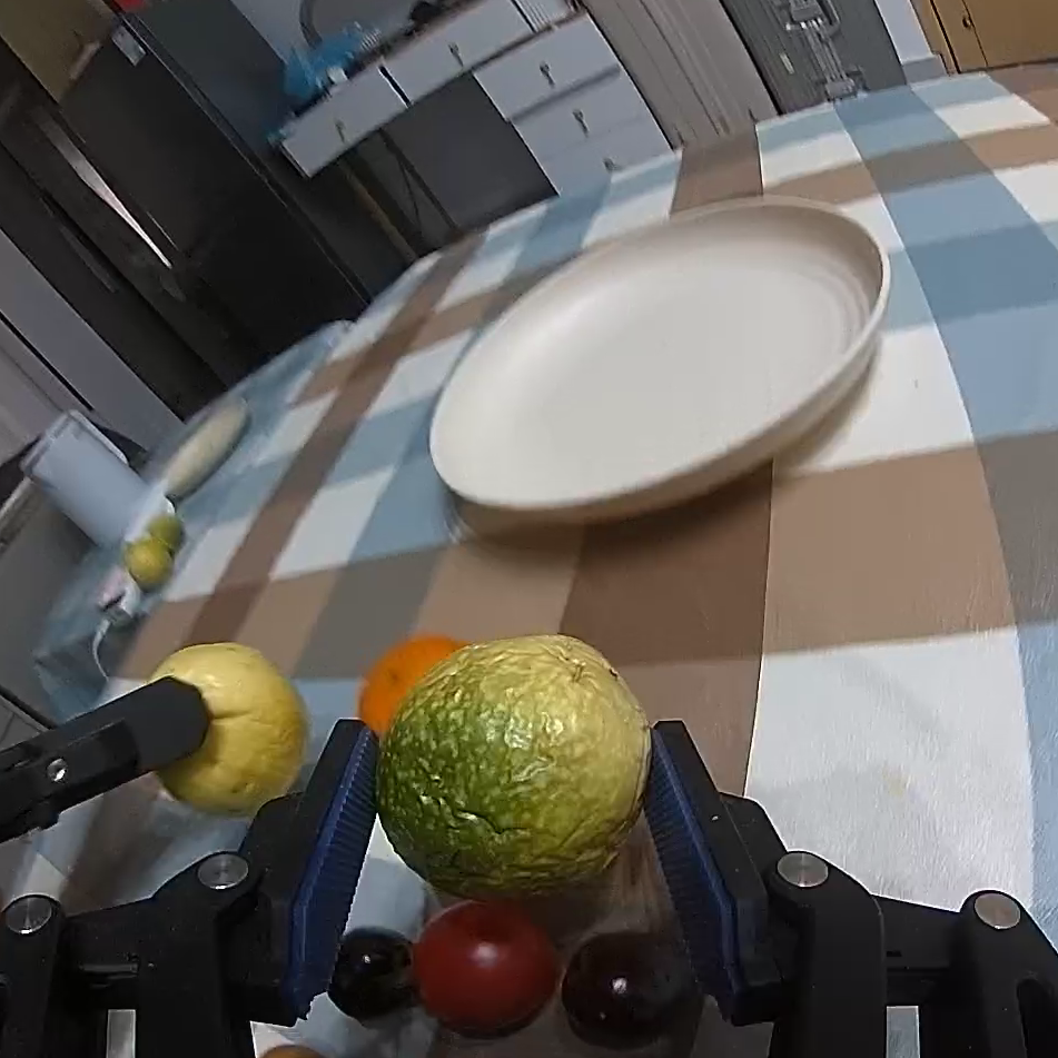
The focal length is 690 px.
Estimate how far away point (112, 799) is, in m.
0.307
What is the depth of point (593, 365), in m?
0.299
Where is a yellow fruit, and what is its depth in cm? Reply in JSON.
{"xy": [251, 750], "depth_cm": 16.6}
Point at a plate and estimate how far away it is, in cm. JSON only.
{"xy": [702, 338], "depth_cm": 26.7}
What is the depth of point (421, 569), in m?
0.278
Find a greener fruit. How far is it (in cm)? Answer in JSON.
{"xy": [511, 760], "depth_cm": 9.7}
